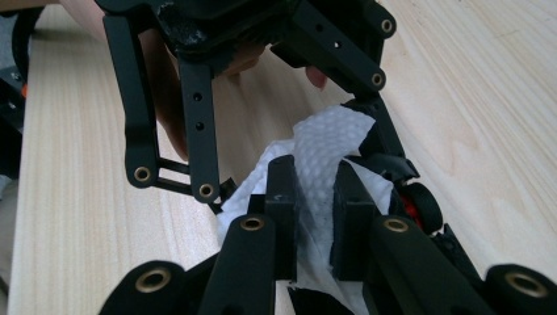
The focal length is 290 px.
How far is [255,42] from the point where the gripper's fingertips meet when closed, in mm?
56

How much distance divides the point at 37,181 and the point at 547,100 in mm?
307

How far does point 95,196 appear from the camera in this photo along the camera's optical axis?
0.16 metres

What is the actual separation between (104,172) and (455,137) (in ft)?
0.67

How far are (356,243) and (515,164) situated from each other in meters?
0.14

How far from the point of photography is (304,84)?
0.19m

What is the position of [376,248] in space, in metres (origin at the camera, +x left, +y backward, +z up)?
(-0.022, -0.063, -0.020)

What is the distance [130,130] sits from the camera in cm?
9.7

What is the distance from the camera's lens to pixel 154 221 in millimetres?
152

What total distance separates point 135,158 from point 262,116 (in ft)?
0.30

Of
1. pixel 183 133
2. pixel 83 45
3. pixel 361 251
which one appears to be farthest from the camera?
pixel 83 45

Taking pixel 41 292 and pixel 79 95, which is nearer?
pixel 41 292

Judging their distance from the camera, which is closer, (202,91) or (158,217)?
(202,91)

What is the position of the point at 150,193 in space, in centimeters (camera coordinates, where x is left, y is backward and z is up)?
(7.1, -15.9, -2.0)

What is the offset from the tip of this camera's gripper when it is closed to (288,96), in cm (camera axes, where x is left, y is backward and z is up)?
(0.2, -7.0, 4.5)

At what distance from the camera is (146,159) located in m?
0.10

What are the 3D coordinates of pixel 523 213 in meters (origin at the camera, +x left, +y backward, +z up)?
(-0.124, -0.143, -0.028)

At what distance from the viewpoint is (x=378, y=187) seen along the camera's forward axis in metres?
0.09

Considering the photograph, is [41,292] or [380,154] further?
[41,292]

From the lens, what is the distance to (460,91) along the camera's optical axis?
0.583ft

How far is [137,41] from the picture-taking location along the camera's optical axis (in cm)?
9.8

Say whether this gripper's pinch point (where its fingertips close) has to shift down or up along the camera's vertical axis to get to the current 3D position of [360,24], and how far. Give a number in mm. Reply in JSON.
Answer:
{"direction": "up", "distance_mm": 63}

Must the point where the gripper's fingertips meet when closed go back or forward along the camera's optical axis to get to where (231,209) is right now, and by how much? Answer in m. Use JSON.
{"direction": "back", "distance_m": 0.020}

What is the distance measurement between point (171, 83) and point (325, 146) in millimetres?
71

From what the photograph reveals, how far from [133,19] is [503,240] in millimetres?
186

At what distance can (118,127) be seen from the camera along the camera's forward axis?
0.586 feet

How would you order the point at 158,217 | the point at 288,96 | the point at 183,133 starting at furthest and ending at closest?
the point at 288,96 → the point at 158,217 → the point at 183,133
